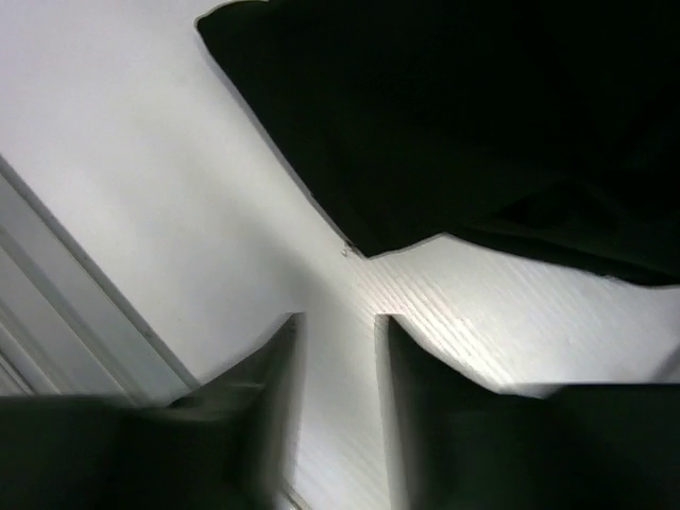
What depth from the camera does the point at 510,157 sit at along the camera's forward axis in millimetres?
223

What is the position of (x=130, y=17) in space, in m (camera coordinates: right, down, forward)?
(-0.131, -0.151, 0.260)

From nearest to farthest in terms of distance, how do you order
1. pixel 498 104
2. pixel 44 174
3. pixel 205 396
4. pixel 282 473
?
pixel 205 396
pixel 282 473
pixel 498 104
pixel 44 174

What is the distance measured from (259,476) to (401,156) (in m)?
0.19

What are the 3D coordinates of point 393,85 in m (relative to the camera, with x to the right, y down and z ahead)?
(0.030, -0.094, 0.227)

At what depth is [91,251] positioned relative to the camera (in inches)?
9.75

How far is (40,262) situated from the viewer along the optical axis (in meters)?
0.25

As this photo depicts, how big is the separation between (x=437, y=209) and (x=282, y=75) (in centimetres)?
11.8

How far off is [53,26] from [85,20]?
2.0 centimetres

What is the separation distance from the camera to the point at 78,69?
257mm

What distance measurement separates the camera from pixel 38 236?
25.2cm

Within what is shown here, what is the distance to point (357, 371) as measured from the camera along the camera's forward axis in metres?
0.24

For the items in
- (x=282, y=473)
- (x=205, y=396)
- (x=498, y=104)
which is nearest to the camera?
(x=205, y=396)

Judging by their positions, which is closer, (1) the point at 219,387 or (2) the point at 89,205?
(1) the point at 219,387

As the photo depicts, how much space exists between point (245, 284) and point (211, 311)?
0.99 inches

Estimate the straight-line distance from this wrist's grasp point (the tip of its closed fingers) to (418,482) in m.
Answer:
0.08

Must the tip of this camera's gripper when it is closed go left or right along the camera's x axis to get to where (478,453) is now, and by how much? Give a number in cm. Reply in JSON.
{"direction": "right", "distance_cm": 1.9}

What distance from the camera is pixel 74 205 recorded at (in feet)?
0.82

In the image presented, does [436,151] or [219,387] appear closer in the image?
[219,387]

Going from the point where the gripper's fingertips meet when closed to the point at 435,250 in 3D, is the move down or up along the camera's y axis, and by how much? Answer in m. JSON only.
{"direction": "up", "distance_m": 0.027}

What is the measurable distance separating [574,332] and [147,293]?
0.25 metres

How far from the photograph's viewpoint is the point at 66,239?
0.25m

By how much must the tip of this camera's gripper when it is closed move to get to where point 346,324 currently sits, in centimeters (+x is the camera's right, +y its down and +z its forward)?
(0.6, 1.5, 9.1)

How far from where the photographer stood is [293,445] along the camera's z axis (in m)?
0.23

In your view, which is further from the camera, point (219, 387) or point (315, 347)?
point (315, 347)

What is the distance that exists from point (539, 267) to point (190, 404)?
0.22 metres

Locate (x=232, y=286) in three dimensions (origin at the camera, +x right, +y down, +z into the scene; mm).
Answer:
(-63, 17, 243)
